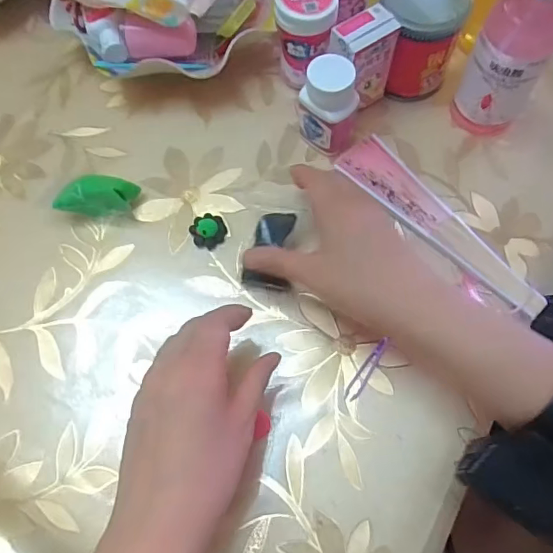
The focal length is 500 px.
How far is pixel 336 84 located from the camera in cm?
40.1

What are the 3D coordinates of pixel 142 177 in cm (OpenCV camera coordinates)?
(-12.5, -9.3, 46.6)

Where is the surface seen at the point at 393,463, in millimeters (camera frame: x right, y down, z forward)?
(86, 137, 367)

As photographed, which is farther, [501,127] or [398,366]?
[501,127]

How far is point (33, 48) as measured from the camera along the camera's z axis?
537 mm

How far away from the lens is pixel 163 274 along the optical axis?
1.402 feet

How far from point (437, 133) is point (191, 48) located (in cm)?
24.6

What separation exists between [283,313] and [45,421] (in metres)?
0.204

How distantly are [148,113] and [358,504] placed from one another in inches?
15.66

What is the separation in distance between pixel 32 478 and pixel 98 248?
19.1 centimetres

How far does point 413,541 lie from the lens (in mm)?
348

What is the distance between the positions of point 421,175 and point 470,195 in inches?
1.85

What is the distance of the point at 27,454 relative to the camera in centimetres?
38.0

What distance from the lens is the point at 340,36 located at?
404mm

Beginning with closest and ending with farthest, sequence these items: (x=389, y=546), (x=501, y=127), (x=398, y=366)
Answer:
(x=389, y=546)
(x=398, y=366)
(x=501, y=127)

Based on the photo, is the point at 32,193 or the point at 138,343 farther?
the point at 32,193

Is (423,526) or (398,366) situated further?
(398,366)

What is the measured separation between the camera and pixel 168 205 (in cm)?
45.6

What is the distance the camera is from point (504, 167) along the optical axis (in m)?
0.457

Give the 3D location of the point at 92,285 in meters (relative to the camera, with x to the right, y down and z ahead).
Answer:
(-0.158, 0.008, 0.429)

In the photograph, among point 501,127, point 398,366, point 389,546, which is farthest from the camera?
point 501,127

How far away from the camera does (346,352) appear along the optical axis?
15.59 inches

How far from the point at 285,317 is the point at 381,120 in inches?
8.56
